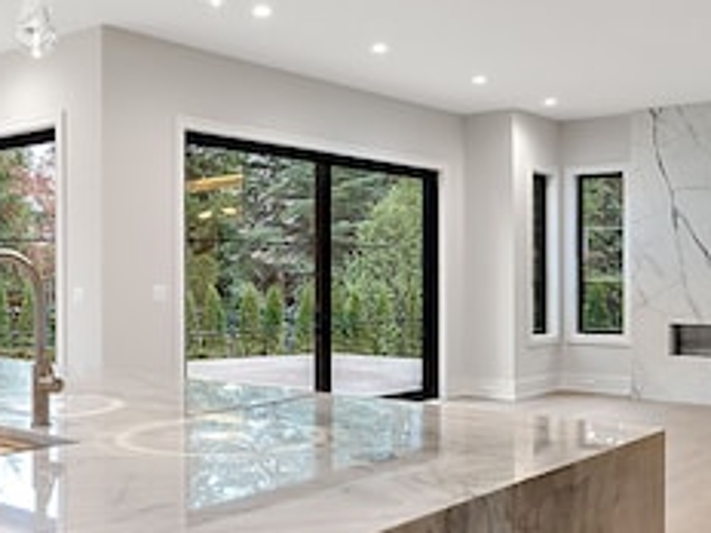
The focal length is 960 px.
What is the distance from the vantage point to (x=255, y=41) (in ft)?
21.9

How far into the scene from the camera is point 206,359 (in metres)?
7.22

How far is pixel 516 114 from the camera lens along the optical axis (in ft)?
31.3

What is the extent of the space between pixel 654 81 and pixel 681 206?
5.13 feet

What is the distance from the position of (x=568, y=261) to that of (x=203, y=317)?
15.5 ft

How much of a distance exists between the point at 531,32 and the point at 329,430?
4878mm

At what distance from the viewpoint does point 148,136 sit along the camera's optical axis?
642 cm

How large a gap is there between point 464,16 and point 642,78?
2.55m

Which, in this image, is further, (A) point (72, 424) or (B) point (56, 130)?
(B) point (56, 130)

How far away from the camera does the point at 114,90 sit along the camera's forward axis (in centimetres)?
622

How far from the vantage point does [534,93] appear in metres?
8.70

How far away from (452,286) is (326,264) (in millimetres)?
1674

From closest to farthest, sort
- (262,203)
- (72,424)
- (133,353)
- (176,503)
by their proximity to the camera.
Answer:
(176,503)
(72,424)
(133,353)
(262,203)

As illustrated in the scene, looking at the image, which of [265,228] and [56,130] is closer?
[56,130]

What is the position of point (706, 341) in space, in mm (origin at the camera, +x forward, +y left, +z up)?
(9288, -3285, -715)

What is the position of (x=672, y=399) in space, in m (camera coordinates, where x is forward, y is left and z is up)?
(9.35, -3.00, -1.28)

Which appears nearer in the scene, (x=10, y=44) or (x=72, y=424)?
(x=72, y=424)

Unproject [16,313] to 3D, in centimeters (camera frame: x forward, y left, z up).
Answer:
(744, 268, -38)

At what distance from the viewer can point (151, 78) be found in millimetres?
6487

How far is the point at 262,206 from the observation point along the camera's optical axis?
7.71 meters

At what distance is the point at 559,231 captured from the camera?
34.0 feet

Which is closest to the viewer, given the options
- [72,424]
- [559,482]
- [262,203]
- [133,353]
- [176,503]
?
[176,503]

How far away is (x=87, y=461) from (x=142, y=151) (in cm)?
471
